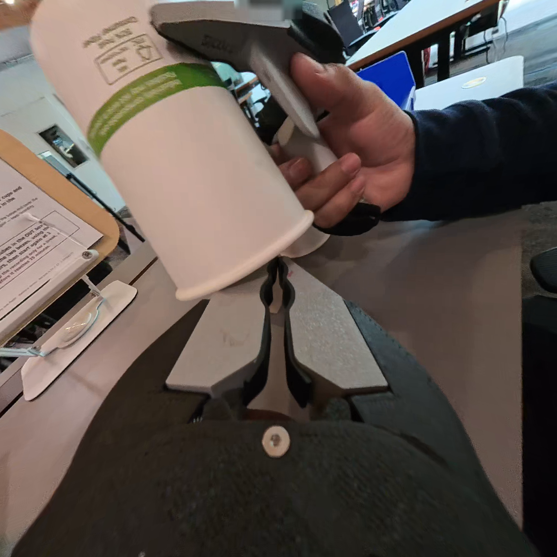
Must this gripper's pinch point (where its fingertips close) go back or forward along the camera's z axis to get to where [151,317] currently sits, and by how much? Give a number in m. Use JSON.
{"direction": "forward", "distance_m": 0.220}

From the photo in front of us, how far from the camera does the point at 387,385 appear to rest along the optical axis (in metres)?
0.065

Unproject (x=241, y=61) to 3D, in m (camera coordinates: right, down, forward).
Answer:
(-0.016, -0.097, 0.104)

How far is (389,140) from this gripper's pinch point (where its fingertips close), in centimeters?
12.1

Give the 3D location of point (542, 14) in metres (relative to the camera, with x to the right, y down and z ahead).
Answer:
(2.840, -2.833, 2.510)

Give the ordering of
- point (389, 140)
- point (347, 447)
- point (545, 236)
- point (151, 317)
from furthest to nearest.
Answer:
point (545, 236)
point (151, 317)
point (389, 140)
point (347, 447)

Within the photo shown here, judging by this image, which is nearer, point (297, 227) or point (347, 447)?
point (347, 447)

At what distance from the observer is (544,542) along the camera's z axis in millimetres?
103

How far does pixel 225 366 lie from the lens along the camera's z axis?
69 mm

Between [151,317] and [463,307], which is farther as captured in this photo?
[151,317]

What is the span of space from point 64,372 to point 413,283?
1.701ft

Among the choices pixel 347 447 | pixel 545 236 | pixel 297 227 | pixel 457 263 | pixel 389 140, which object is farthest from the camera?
pixel 545 236

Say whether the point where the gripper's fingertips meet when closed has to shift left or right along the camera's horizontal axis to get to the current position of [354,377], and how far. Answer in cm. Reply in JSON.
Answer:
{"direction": "right", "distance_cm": 2.2}

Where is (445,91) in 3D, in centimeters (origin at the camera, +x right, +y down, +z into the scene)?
(32.9, -36.9, 46.1)

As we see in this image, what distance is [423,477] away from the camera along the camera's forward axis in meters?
0.045

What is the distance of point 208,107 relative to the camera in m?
0.091

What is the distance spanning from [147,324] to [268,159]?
1.146 ft

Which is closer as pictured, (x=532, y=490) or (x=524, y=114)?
(x=532, y=490)

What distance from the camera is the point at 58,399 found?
1.095ft

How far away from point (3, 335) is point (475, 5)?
1.832 meters

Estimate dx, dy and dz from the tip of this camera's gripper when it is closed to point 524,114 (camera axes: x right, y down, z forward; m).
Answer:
(0.199, -0.118, 0.036)

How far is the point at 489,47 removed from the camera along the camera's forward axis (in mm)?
2471

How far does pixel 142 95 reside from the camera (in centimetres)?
8.3

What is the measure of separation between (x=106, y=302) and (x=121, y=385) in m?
0.523

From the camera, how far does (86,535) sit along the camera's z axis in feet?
0.126

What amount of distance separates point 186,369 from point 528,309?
420 millimetres

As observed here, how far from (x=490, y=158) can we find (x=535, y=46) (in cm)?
355.9
